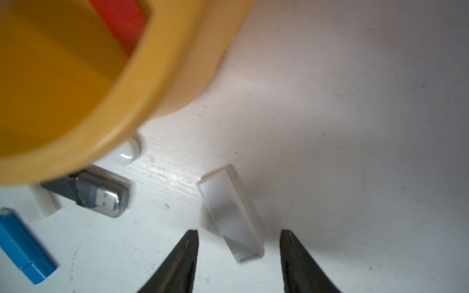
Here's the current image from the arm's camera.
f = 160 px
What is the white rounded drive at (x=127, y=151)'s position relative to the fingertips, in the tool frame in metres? left 0.063, up 0.043, forward 0.022
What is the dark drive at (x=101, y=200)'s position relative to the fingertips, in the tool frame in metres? left 0.080, up 0.017, forward 0.011
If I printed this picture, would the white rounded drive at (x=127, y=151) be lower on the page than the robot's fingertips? no
